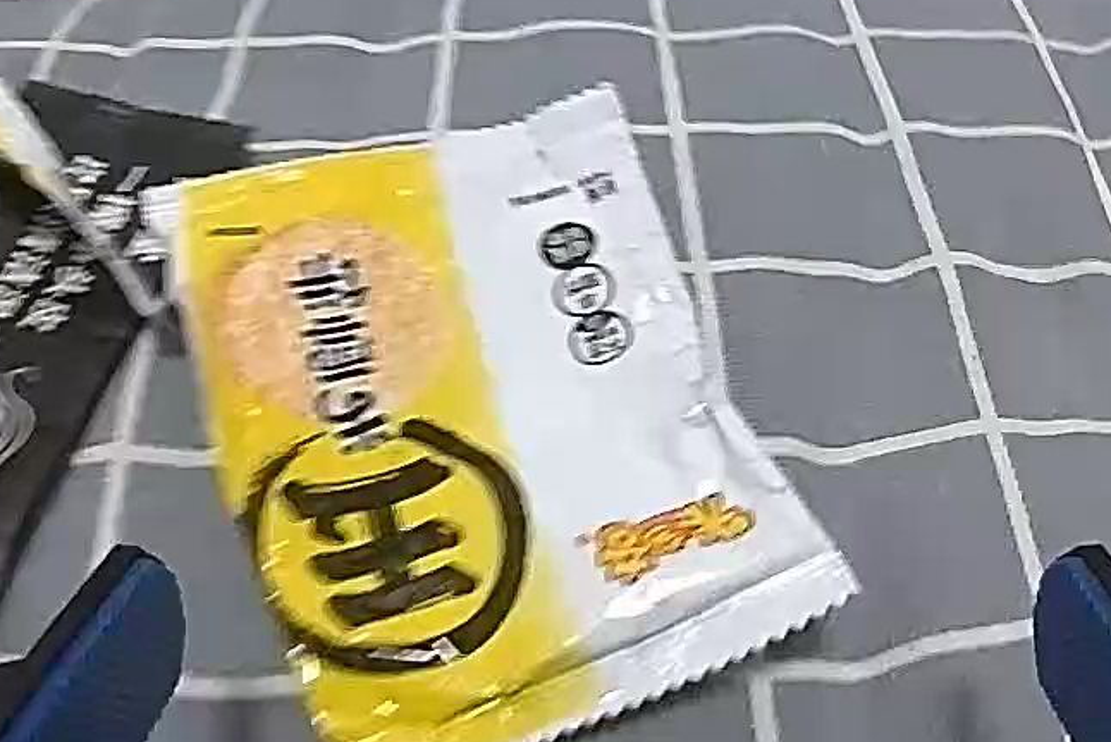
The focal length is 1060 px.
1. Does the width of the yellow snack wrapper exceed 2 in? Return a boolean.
True
